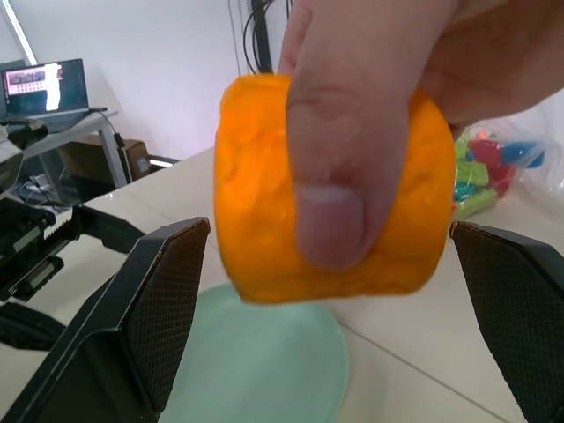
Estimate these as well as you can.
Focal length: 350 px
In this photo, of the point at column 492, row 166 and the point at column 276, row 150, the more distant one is the point at column 492, row 166.
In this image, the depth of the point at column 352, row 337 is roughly 333mm.
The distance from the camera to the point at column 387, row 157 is 68mm.
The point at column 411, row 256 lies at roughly 87mm from the camera.
